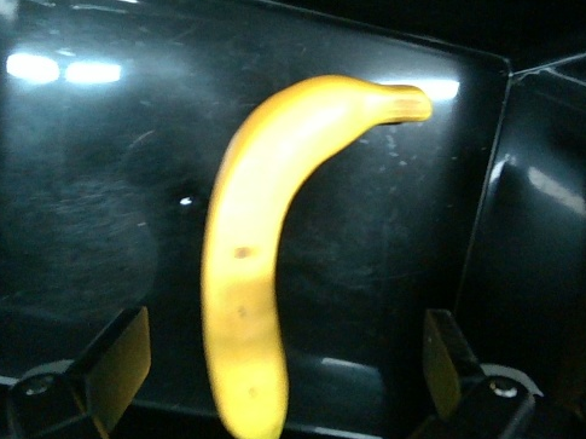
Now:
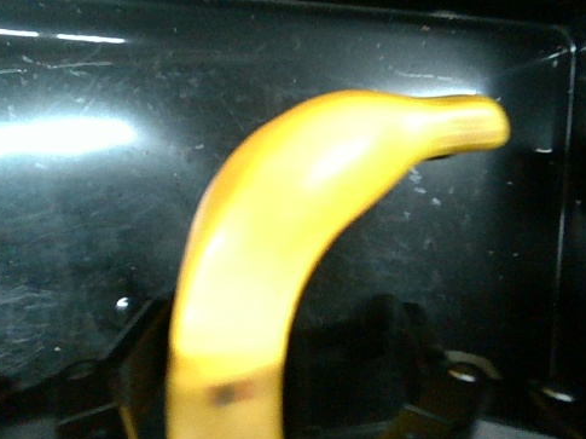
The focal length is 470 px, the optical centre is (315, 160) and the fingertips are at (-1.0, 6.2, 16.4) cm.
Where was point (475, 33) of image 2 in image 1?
[448, 53]
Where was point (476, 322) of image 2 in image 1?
[417, 246]
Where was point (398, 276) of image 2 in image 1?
[371, 208]
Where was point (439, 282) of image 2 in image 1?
[397, 216]
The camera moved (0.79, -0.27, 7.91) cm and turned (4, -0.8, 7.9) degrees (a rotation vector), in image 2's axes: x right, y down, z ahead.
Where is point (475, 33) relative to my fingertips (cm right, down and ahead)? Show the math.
In image 1: (448, 53)
Lens distortion: small
Corrected for the turn = (448, 53) rotated by (-4, 0.8, -7.9) degrees = (440, 69)
Parallax in y = 69 − 33 = 36 px
Pixels from centre = 69 − 160 = -91 px
Depth = (focal length × move down − pixels from centre × move ahead) / parallax = (470 × (-0.27) − (-91) × 7.91) / 36 = (-126.9 − (-719.81)) / 36 = 592.91 / 36 = 16.5 cm
Right of the camera = (x − centre x) × depth / focal length = (475 − 315) × 16.5 / 470 = 5.6 cm
Down from the camera = (y − centre y) × depth / focal length = (33 − 160) × 16.5 / 470 = -4.5 cm
Offset = (right, down, depth) − fingertips = (5.6, -4.5, 16.5) − (-1.0, 6.2, 16.4) = (6.6, -10.7, 0.1) cm
Is that point where the fingertips would close? no
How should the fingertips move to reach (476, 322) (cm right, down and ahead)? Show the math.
In image 1: (417, 246)
Lens distortion: small
Corrected for the turn = (417, 246) rotated by (-4, 0.8, -7.9) degrees = (439, 265)
Parallax in y = 265 − 322 = -57 px
Pixels from centre = 265 − 160 = 105 px
Depth = (focal length × move down − pixels from centre × move ahead) / parallax = (470 × (-0.27) − 105 × 7.91) / (-57) = (-126.9 − 830.55) / (-57) = -957.45 / (-57) = 16.8 cm
Right of the camera = (x − centre x) × depth / focal length = (476 − 315) × 16.8 / 470 = 5.8 cm
Down from the camera = (y − centre y) × depth / focal length = (322 − 160) × 16.8 / 470 = 5.8 cm
Offset = (right, down, depth) − fingertips = (5.8, 5.8, 16.8) − (-1.0, 6.2, 16.4) = (6.8, -0.4, 0.4) cm
Is that point where the fingertips would close? no
